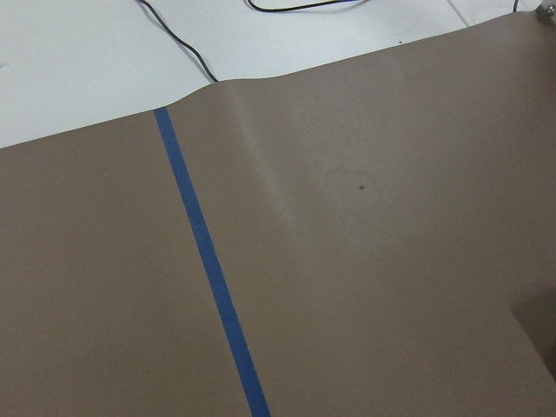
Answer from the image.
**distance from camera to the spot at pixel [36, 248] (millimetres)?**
266

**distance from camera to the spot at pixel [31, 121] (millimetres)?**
427

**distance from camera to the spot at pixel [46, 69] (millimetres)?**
458

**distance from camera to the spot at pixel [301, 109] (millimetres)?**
324

